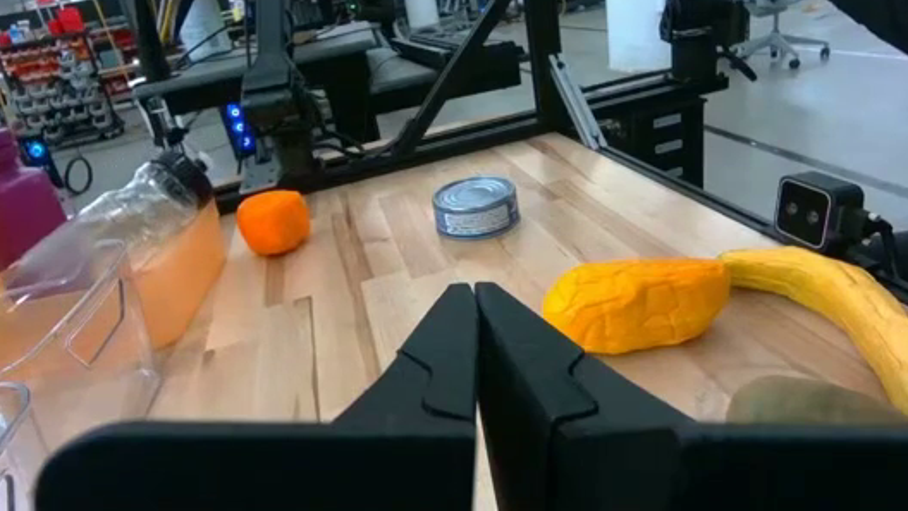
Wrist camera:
Looking at this frame, how far are the fingertips from the banana at pixel (x=871, y=319)? Tell me briefly.

The banana at pixel (x=871, y=319) is 292 millimetres away.

